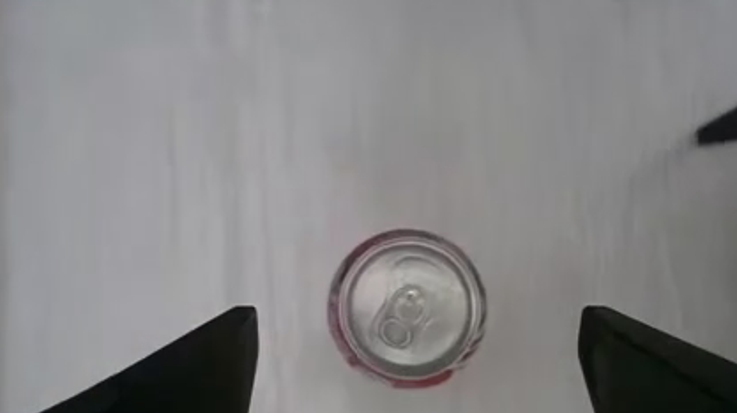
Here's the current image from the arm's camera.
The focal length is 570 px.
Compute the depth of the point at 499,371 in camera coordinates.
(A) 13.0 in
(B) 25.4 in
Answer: A
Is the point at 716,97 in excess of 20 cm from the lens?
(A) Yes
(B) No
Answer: A
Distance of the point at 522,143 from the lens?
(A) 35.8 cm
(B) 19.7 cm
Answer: A
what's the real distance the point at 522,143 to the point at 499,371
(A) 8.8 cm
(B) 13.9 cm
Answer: B
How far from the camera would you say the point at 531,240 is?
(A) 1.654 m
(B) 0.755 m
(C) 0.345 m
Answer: C
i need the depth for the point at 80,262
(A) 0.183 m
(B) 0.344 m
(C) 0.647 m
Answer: B
